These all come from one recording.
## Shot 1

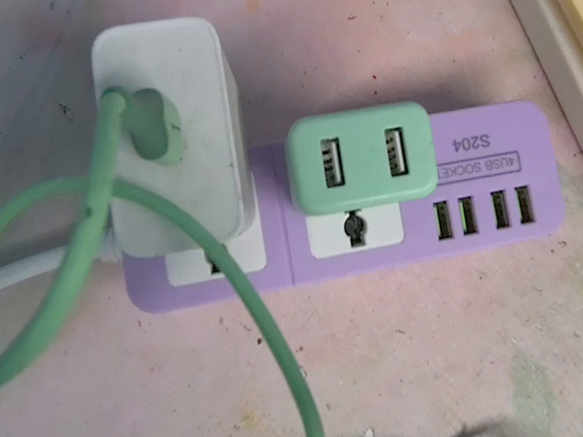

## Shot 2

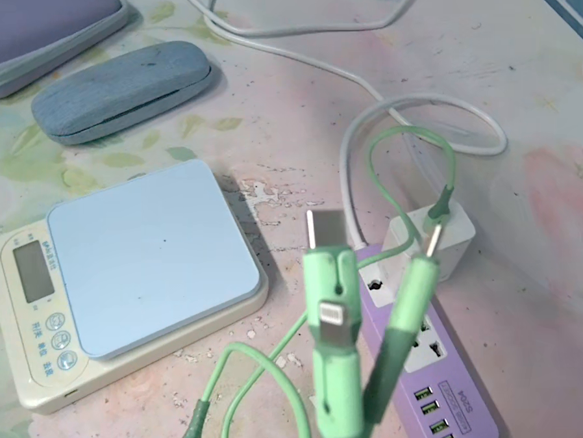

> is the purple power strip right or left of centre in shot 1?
Right
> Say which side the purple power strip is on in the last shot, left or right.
Right
